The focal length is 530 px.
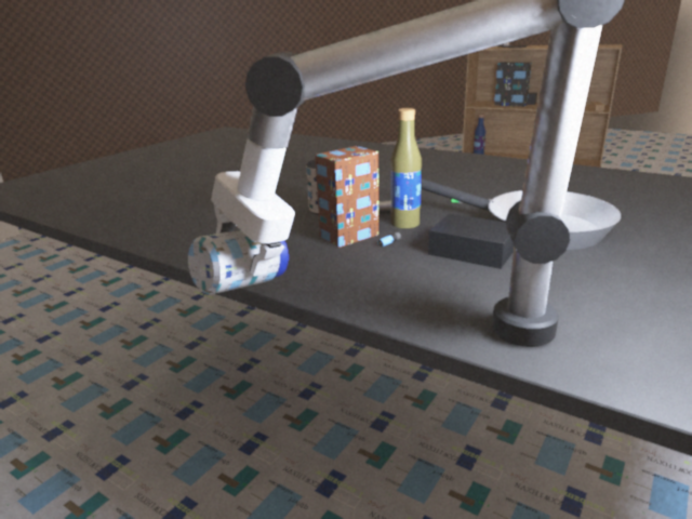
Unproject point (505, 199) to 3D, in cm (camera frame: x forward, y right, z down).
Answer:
(110.8, 33.6, -12.6)

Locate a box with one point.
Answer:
(470,240)

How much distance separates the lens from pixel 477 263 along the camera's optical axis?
2.984 ft

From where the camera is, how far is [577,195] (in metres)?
1.095

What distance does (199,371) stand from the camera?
1721mm

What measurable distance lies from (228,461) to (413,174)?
0.883 m

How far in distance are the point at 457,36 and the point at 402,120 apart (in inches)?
18.05

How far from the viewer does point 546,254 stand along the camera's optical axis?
2.073 feet

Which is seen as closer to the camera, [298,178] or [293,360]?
[298,178]

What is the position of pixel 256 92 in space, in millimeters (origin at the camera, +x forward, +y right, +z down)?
(573, -97, -182)

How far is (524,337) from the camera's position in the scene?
26.60 inches

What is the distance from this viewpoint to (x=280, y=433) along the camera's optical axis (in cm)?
145.3

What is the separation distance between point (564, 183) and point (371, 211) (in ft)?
1.492

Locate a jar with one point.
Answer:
[229,262]

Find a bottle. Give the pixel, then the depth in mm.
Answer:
(406, 174), 1029 mm

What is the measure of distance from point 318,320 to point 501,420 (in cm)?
90.7

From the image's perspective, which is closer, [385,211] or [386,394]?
[385,211]

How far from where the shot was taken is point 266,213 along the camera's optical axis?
0.633 m

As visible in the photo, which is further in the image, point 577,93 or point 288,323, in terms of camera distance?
point 288,323

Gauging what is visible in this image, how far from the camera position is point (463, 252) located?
91.6cm
